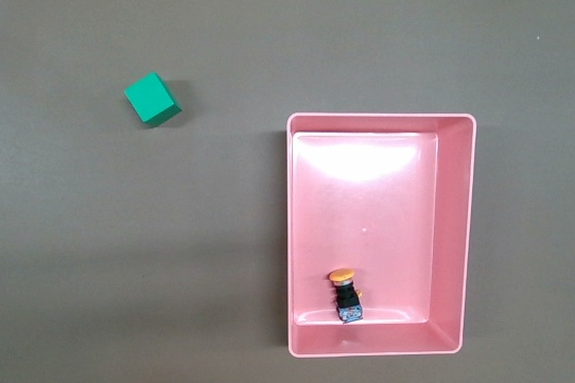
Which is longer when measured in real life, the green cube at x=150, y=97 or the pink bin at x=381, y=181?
the pink bin
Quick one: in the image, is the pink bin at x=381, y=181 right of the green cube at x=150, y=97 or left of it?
right
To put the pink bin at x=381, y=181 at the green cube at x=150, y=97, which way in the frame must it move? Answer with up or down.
up
